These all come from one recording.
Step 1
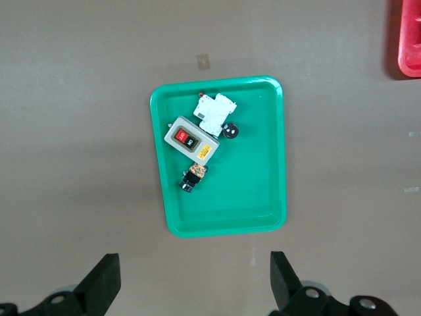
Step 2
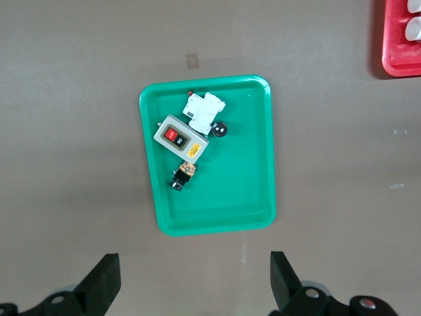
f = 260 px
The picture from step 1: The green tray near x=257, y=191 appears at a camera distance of 57cm.
